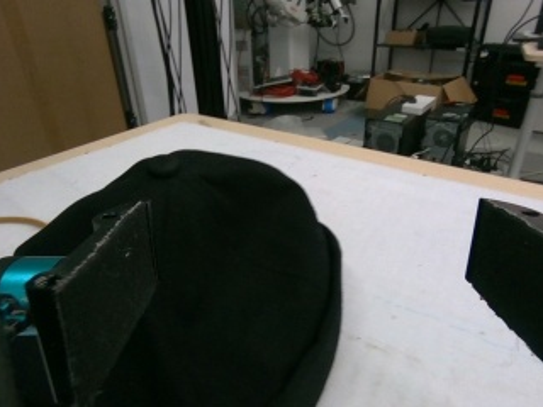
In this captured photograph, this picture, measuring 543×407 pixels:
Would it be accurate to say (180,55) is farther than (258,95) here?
No

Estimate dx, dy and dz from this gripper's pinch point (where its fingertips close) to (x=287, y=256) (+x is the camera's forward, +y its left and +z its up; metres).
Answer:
(0.091, 0.000, -0.023)

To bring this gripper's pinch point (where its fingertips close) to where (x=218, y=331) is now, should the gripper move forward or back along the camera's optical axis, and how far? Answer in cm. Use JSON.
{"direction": "forward", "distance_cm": 5.7}

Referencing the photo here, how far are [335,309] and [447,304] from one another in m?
0.090

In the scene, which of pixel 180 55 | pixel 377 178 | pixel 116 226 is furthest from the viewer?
pixel 180 55

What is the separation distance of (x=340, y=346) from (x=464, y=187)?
9.63 inches

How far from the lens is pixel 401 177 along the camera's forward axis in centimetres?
39.7

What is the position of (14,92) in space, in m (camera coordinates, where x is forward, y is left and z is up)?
(1.516, 1.062, 0.460)

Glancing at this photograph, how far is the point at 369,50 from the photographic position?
3237 millimetres

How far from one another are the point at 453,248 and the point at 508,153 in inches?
83.41

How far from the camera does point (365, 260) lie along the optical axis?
0.278 meters

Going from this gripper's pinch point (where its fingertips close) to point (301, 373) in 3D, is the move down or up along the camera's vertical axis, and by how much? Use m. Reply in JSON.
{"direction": "down", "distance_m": 0.070}

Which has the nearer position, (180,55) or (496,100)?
(180,55)

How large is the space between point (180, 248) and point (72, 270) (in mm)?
110

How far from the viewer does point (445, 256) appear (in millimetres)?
277

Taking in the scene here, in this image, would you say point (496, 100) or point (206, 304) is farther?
point (496, 100)

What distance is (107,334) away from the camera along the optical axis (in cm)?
7.3

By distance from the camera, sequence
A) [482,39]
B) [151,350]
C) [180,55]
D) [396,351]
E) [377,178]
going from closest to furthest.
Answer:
1. [151,350]
2. [396,351]
3. [377,178]
4. [180,55]
5. [482,39]

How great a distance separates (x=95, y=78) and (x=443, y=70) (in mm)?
2595

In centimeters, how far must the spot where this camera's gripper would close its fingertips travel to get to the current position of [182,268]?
8.2

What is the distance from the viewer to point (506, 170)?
1.819m

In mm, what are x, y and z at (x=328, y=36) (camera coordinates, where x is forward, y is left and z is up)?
(3332, -516, 1518)

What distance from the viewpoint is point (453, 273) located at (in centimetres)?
26.1

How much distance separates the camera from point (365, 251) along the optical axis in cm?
28.6

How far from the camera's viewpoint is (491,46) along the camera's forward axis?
7.819 feet

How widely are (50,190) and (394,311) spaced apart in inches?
14.63

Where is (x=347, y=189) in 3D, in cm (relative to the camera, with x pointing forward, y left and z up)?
(37.8, -7.7, 1.5)
